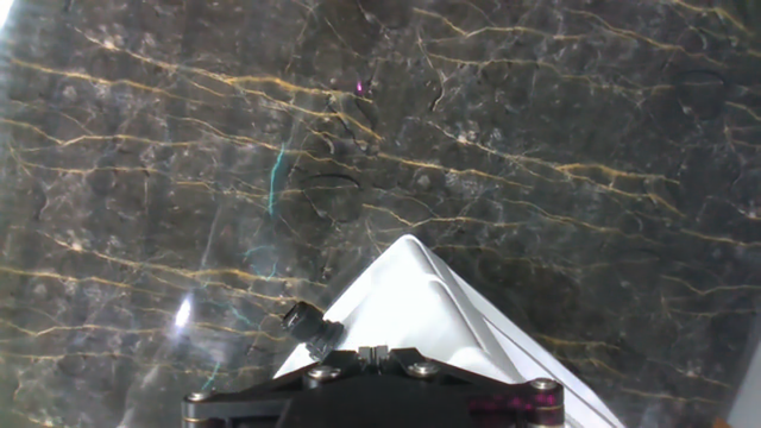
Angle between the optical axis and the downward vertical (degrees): 14°
